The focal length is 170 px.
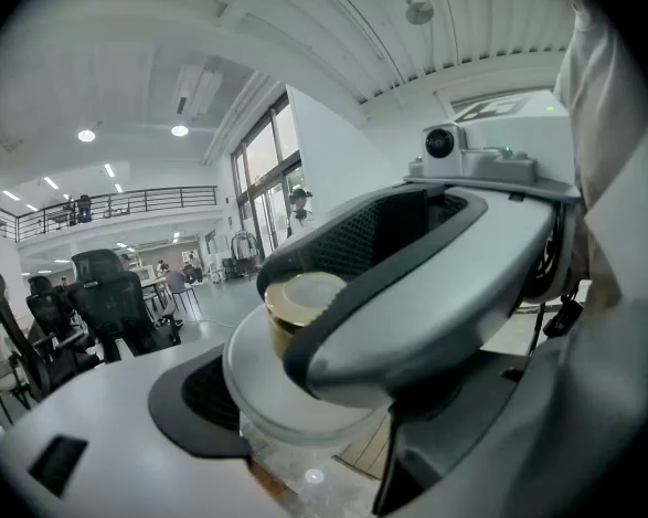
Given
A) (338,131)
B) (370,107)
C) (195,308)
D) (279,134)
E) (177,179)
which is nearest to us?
(370,107)

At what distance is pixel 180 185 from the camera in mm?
4027

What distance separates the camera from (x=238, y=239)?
4.43 meters

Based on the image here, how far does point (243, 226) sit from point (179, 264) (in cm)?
248.9

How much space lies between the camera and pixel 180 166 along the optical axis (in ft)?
12.79

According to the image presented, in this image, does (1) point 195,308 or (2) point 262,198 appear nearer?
(1) point 195,308

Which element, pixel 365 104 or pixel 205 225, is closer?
pixel 365 104

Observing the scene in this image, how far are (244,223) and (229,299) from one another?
9.164 ft

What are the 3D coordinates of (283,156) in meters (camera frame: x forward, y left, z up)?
(3.322, 0.902, 2.336)

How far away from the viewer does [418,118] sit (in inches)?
58.63

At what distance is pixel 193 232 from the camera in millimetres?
4560

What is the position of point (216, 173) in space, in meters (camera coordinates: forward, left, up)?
(4.784, 3.750, 3.012)

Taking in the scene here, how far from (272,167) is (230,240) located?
282.2 cm

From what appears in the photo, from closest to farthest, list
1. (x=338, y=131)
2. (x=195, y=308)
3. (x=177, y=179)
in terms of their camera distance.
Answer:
(x=338, y=131)
(x=195, y=308)
(x=177, y=179)

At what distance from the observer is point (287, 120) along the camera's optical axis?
2997mm

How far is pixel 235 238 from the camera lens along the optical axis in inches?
177.57

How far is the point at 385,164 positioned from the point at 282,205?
8.467 ft

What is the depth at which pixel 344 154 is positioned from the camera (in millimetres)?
2184

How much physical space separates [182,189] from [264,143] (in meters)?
3.21

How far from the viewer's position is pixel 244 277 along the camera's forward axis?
15.564 ft

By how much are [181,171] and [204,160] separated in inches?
34.68

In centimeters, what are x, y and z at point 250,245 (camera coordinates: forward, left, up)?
(442.3, 209.2, 37.1)

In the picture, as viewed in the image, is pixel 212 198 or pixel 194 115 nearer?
pixel 194 115
